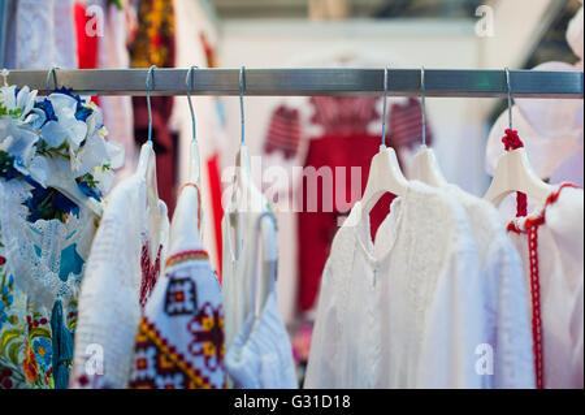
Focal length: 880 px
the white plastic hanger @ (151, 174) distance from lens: 142.8 centimeters.
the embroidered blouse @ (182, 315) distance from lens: 120.4 centimeters.
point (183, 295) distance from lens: 120.6 centimeters.
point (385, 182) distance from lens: 145.7 centimeters.
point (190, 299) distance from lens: 120.7 centimeters.
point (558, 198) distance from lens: 124.6 centimeters.
